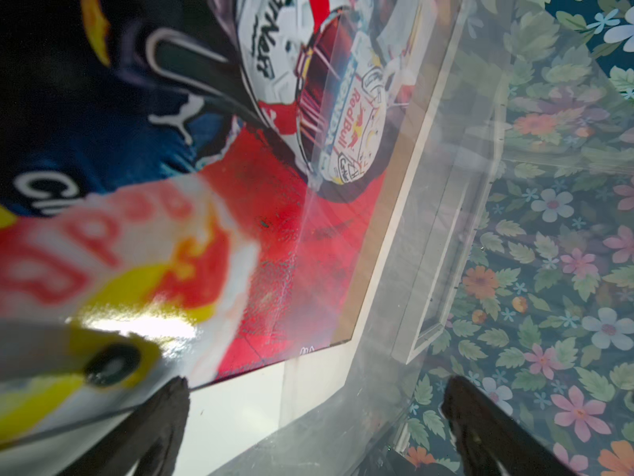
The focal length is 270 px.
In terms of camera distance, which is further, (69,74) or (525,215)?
(525,215)

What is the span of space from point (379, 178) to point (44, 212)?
18.0 cm

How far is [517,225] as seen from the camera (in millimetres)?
734

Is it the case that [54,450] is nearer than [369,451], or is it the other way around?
[54,450]

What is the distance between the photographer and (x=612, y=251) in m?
0.623

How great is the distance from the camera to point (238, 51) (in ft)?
0.296

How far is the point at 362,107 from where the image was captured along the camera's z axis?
0.516ft

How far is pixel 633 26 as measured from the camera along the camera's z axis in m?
0.415

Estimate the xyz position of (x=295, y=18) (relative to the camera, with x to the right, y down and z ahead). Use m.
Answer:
(-0.008, -0.080, 0.105)

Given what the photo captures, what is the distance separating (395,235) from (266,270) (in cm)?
17.2

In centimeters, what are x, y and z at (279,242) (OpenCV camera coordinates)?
(-1.8, 0.2, 13.1)

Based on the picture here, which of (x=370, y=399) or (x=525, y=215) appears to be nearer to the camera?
(x=370, y=399)

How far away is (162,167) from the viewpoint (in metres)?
0.081

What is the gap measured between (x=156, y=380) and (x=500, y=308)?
842mm

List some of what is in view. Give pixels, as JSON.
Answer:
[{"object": "clear sheet", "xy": [532, 185]}]

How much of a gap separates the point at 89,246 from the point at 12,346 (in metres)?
0.027

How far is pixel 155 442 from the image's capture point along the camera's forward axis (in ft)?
0.212

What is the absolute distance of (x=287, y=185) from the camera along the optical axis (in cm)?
12.5
